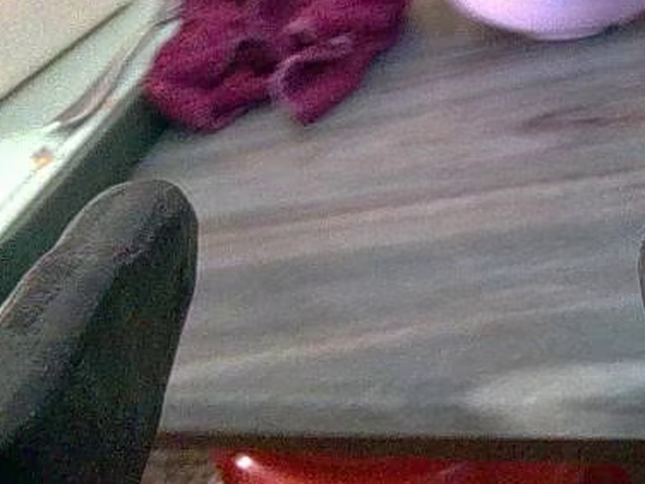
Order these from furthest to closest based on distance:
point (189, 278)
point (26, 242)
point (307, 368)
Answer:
point (26, 242), point (307, 368), point (189, 278)

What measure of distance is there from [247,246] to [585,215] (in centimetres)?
10.9

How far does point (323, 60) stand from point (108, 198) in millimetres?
218

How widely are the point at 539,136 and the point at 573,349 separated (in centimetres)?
9.2

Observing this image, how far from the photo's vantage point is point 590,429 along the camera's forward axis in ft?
0.50

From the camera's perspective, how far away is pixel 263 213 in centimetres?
24.7

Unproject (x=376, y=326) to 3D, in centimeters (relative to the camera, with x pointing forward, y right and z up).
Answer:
(19.1, 1.5, -2.3)

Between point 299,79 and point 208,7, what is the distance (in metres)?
0.08

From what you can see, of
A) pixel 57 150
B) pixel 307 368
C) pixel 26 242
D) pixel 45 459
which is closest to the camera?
pixel 45 459

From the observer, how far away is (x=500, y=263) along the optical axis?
19.4 cm

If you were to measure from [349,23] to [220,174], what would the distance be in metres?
0.09

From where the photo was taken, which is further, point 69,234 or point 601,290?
point 601,290

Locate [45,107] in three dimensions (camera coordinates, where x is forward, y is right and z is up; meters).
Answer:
(0.323, -0.126, 0.062)

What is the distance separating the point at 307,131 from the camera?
0.924 ft

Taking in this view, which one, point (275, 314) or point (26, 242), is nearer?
point (275, 314)

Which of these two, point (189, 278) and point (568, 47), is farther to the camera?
point (568, 47)

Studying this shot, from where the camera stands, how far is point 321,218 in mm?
235

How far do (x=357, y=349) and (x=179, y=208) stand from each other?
105 mm

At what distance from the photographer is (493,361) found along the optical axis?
0.560ft

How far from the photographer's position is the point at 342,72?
0.956 ft

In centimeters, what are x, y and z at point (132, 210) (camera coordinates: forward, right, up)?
(8.7, -2.3, 0.4)

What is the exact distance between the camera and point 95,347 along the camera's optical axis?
0.07 m

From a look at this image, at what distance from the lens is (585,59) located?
25.8 cm
